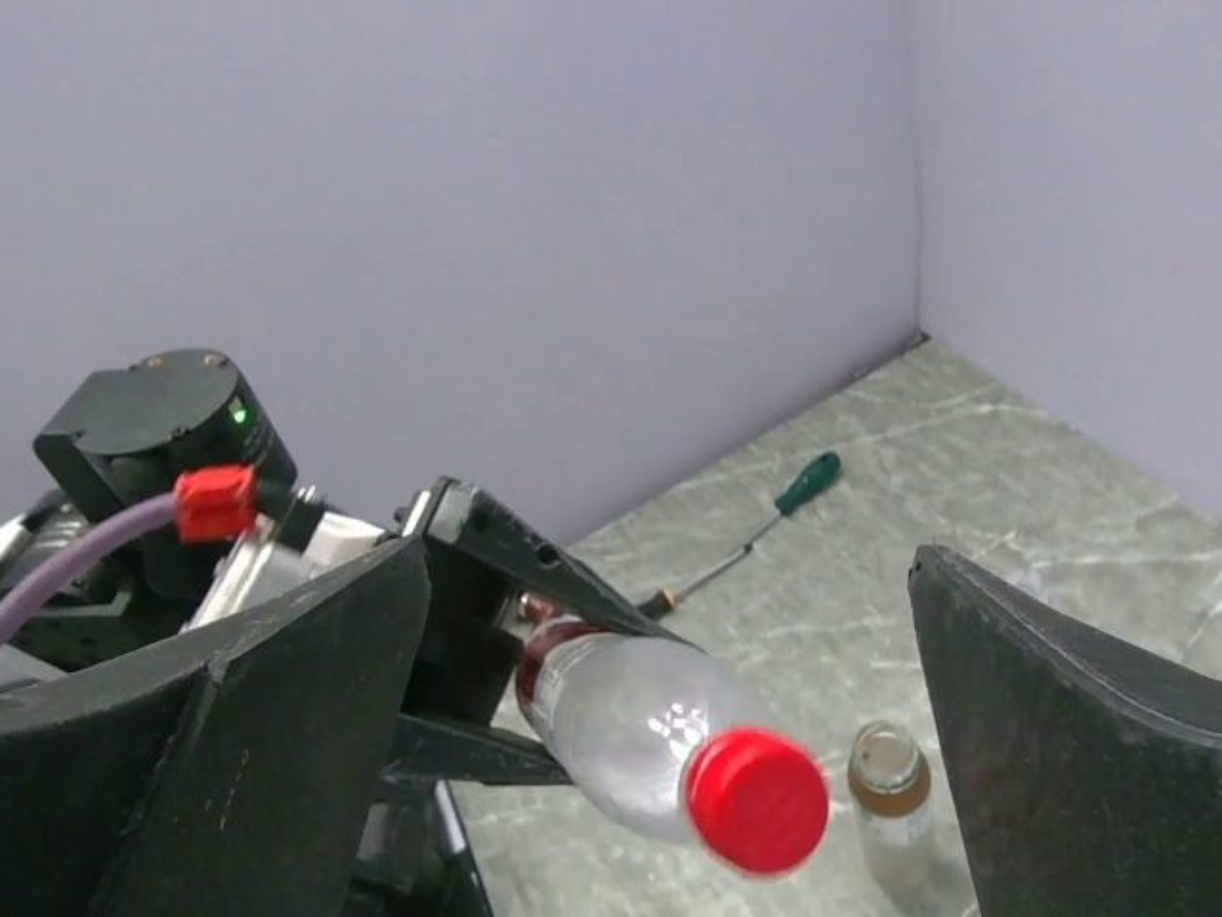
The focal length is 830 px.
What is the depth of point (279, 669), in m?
0.10
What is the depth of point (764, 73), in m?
0.76
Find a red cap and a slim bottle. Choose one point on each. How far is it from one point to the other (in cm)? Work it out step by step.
Red cap: pixel (757, 788), depth ≈ 19.7 cm
Slim bottle: pixel (650, 721), depth ≈ 24.6 cm
Gap in the image plane ≈ 2.8 cm
Depth gap = 24.6 - 19.7 = 4.9 cm
Straight-line distance = √(gap in the image plane² + depth gap²) = √(2.8² + 4.9²) = 5.6 cm
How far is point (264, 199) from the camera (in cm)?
61.5
